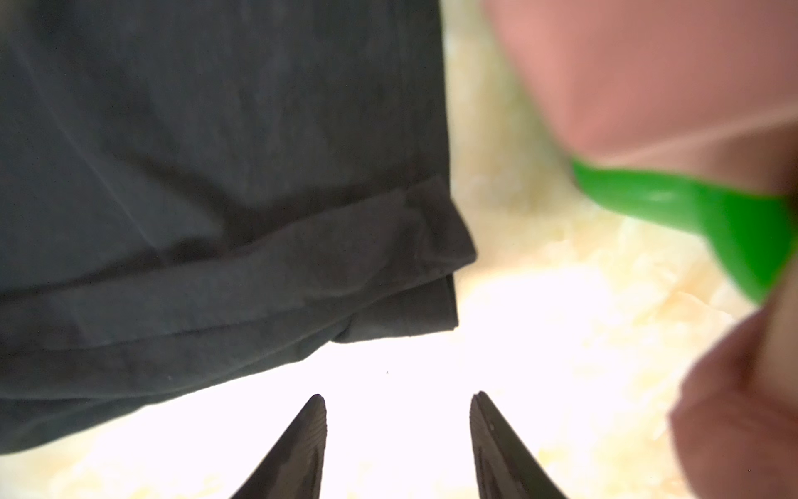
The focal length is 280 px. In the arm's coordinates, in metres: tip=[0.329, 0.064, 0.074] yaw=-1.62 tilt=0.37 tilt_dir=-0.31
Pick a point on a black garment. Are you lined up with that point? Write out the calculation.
Black garment: pixel (231, 222)
Going straight down, the gripper lands at: (382, 335)
Offset right in the image ~ -0.074 m
Offset up in the image ~ 0.058 m
Image right, in the arm's axes = (cos(yaw), sin(yaw)) = (cos(-1.62), sin(-1.62)) = (-0.049, -0.999)
Image up, in the arm's axes = (-sin(yaw), cos(yaw)) = (0.999, -0.049)
Move = offset right * image right + offset up * image up = -0.074 * (-0.049, -0.999) + 0.058 * (0.999, -0.049) = (0.062, 0.071) m
Goal = tip + move = (0.329, 0.064) + (0.062, 0.071) = (0.391, 0.135) m
Length of the move = sqrt(0.062**2 + 0.071**2) = 0.094 m
Lined up (within 0.02 m)? 0.094 >= 0.02, so no
